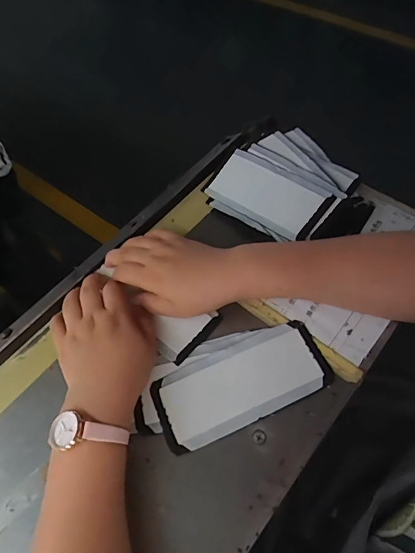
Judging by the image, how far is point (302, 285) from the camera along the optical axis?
1.206ft

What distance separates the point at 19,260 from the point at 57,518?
31.67 inches

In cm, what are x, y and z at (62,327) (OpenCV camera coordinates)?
(-14.0, 4.9, 37.4)

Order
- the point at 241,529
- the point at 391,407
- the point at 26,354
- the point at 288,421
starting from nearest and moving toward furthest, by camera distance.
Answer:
the point at 241,529
the point at 288,421
the point at 26,354
the point at 391,407

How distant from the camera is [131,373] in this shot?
0.34 metres

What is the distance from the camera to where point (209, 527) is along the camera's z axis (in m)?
0.31

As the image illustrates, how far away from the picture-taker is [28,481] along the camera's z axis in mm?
343

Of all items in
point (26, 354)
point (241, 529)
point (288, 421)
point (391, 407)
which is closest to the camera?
point (241, 529)

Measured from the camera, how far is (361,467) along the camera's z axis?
1.509 ft

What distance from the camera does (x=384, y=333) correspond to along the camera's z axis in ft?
1.28

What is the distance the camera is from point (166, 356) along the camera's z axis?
0.38 metres

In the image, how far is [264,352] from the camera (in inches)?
14.85

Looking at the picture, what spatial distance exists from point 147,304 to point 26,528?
0.22 metres

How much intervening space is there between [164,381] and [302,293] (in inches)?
6.19

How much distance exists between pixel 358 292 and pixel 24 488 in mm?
347

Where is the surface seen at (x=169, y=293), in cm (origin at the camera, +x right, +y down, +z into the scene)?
(-3.7, 1.7, 37.8)

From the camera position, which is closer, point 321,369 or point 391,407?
point 321,369

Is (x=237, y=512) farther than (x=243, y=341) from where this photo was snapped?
No

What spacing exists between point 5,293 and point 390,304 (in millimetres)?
909

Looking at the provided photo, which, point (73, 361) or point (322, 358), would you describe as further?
point (322, 358)

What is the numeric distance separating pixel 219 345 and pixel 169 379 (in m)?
0.06

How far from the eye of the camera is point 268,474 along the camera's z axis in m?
0.33

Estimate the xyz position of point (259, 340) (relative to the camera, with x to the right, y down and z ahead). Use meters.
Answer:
(0.051, 0.063, 0.383)
